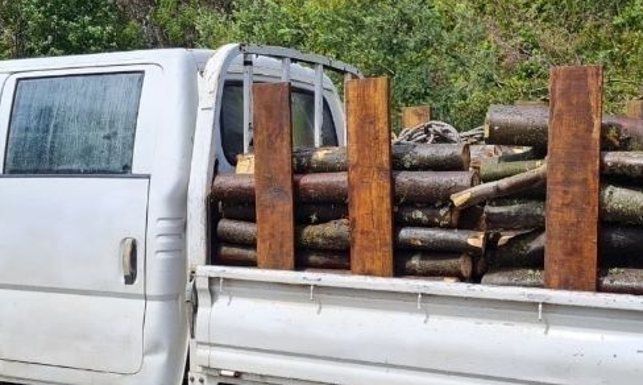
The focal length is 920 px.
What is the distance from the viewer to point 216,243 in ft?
14.8

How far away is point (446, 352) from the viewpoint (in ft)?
12.4

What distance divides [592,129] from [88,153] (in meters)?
2.54

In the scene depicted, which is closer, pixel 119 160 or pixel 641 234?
pixel 641 234

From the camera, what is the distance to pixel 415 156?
4129mm

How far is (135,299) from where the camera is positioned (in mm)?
4508

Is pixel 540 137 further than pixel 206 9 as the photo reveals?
No

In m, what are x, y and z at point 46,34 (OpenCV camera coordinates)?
(-5.47, -3.13, 18.64)

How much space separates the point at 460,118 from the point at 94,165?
6.76 metres

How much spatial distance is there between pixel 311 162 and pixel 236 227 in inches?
18.8

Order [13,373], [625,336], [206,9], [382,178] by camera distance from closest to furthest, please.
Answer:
1. [625,336]
2. [382,178]
3. [13,373]
4. [206,9]

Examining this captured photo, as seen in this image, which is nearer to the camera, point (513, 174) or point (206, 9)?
point (513, 174)

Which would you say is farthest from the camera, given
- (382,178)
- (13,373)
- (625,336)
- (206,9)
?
(206,9)

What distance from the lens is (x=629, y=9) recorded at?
40.5 ft

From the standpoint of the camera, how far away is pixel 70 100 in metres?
4.91

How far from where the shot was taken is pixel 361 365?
3.97 metres

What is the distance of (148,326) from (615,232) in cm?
223

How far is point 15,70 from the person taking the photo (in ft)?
16.8

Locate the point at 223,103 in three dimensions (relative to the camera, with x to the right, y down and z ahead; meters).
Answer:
(-0.51, -0.46, 4.82)

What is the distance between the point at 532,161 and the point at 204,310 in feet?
5.49

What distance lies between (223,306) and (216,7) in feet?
69.3

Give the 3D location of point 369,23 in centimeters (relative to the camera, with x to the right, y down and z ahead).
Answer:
(58, -205, 1133)

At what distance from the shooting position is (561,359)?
355cm
